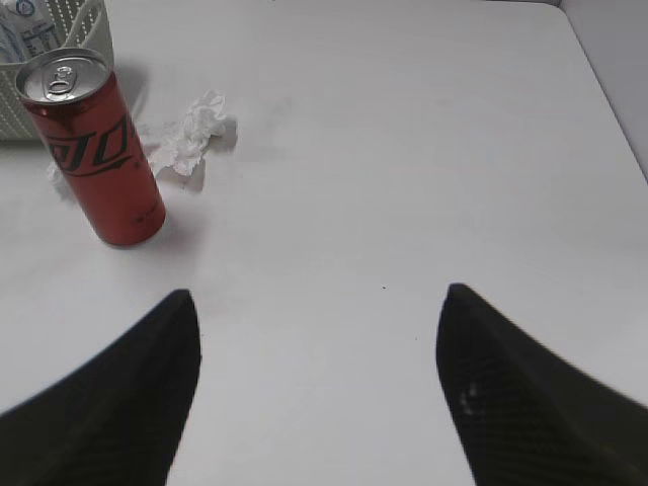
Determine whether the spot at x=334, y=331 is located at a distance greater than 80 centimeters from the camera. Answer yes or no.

no

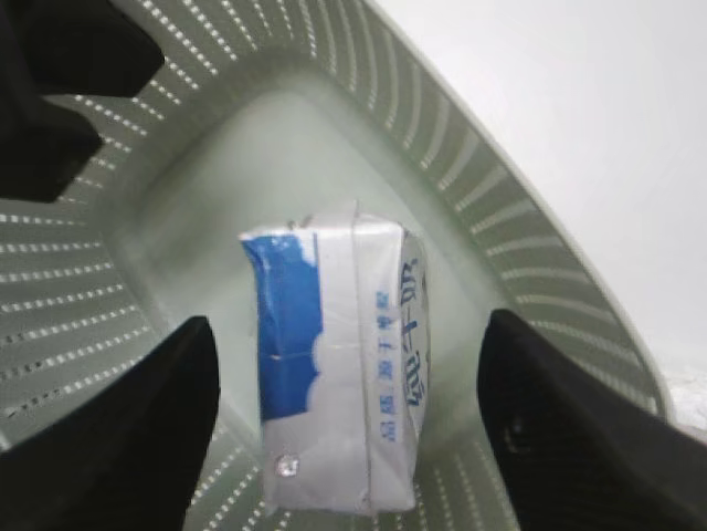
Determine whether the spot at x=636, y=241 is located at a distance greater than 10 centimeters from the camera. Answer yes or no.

yes

